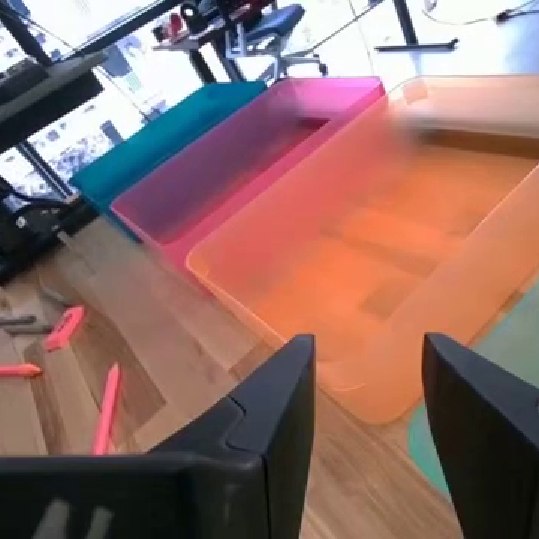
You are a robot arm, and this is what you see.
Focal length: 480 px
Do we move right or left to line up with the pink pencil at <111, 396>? Left.
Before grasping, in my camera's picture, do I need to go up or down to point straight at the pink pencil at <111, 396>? Down.
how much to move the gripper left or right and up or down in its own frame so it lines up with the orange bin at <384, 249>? Right by 31 millimeters; down by 59 millimeters.
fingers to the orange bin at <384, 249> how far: 265 millimeters.
